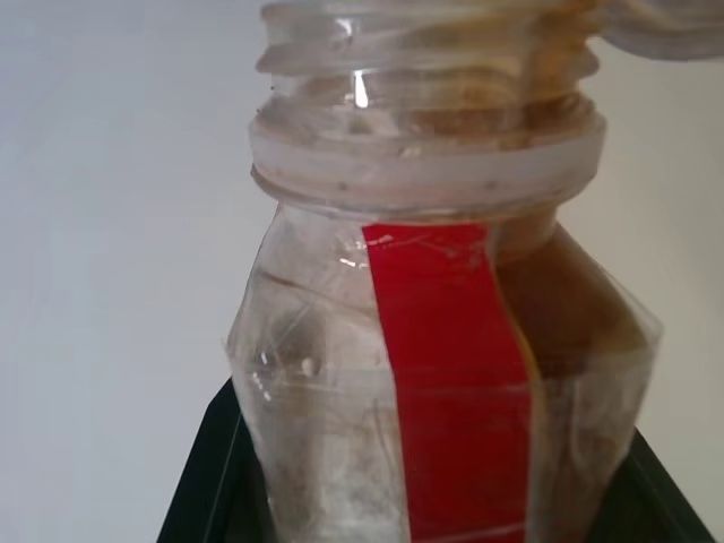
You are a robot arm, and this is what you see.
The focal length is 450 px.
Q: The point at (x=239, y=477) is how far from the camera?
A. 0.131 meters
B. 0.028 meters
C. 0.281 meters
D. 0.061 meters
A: D
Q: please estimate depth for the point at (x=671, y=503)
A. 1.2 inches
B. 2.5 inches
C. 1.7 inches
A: B
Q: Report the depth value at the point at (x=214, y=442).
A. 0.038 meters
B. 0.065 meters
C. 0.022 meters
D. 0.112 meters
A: B
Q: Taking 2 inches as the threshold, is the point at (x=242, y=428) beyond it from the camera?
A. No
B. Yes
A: B
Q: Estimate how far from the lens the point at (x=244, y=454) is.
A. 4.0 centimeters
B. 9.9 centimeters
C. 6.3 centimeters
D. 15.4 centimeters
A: C
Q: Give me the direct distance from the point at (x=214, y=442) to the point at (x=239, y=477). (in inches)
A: 0.3 inches
